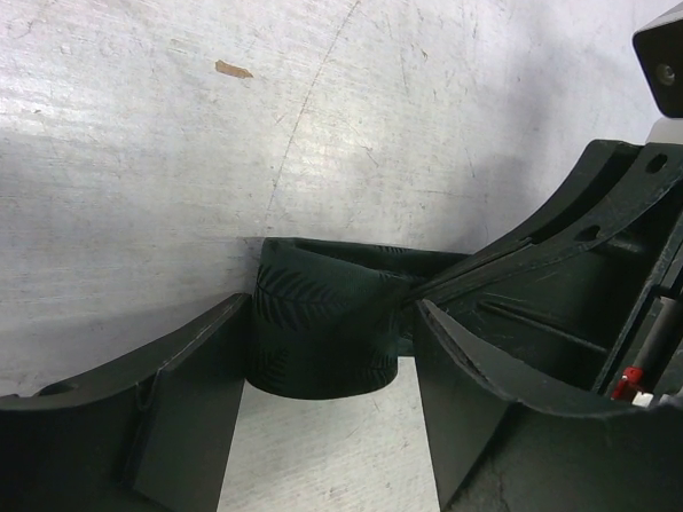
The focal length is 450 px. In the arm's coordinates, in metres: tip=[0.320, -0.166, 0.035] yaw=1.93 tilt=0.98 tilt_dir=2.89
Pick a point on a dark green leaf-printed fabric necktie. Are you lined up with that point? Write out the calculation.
Dark green leaf-printed fabric necktie: pixel (329, 330)
Going straight down, the gripper lands at: (330, 307)
Offset right in the picture ~ -0.008 m
Offset up in the picture ~ -0.004 m
Picture right, in the arm's axes = (cos(yaw), sin(yaw)) = (cos(1.93), sin(1.93)) = (-0.352, 0.936)
Picture up, in the arm's axes = (-sin(yaw), cos(yaw)) = (-0.936, -0.352)
Move = offset right * picture right + offset up * picture up = -0.008 * (-0.352, 0.936) + (-0.004) * (-0.936, -0.352) = (0.007, -0.006) m
Target = tip + move = (0.320, -0.166) + (0.007, -0.006) = (0.327, -0.172) m
Length of the move = sqrt(0.007**2 + (-0.006)**2) = 0.009 m
Lined up (within 0.02 m)? 0.009 < 0.02, so yes
